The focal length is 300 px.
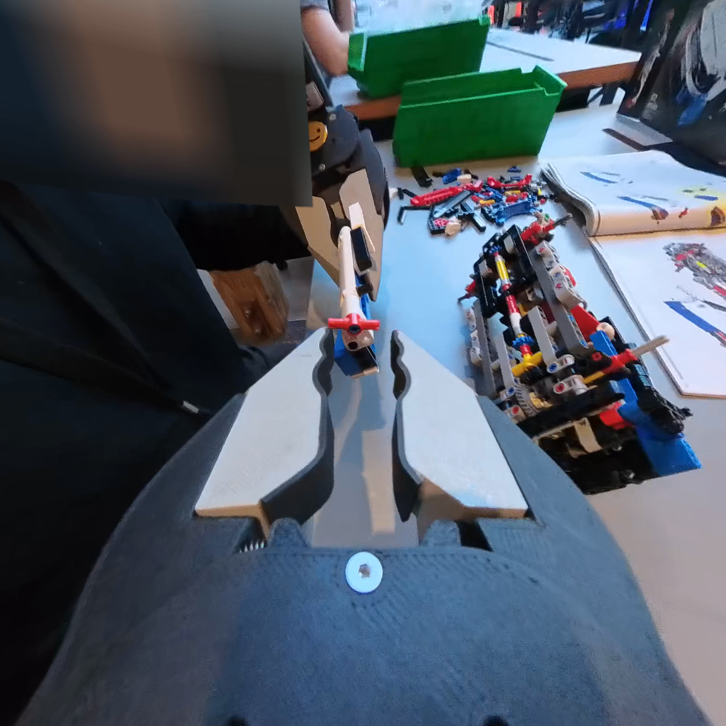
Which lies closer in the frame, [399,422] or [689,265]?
[399,422]

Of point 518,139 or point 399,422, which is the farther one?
point 518,139

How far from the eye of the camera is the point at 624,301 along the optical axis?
32.4 cm

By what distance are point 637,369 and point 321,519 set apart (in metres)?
0.230

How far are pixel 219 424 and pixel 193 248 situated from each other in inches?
14.30

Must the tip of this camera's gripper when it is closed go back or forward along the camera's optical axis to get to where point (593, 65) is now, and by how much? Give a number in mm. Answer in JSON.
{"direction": "forward", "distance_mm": 545}

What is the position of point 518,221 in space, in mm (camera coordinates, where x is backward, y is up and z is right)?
(-453, 211, 231)

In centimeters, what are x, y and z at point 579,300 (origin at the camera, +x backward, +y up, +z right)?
(-20.3, 4.1, 14.4)

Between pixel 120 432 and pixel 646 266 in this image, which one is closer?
pixel 120 432

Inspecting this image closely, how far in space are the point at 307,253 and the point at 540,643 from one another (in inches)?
15.62

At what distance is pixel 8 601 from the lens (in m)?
0.158

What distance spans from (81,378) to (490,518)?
235 millimetres

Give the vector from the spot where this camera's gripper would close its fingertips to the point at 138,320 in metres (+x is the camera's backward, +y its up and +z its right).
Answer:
(-0.079, 0.018, -0.170)

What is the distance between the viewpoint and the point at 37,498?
162 mm

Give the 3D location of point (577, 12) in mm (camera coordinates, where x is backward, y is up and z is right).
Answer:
(-2681, 3087, 1886)

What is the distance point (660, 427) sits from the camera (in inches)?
5.60

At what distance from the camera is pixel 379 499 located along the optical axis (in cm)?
22.9

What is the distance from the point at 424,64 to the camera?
0.692 m

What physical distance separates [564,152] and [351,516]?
0.746 m

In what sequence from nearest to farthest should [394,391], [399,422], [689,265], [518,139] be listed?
1. [399,422]
2. [394,391]
3. [689,265]
4. [518,139]

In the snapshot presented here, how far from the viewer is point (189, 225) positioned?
0.348 meters

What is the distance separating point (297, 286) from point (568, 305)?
4.909 feet

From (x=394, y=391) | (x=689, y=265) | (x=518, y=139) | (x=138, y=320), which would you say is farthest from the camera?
(x=518, y=139)

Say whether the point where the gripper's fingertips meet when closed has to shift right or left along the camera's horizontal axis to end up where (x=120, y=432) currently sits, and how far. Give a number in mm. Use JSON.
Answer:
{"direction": "left", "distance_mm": 160}

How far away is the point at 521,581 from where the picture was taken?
0.160ft

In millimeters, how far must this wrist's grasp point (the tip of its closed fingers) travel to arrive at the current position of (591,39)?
4111

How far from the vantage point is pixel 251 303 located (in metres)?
1.223
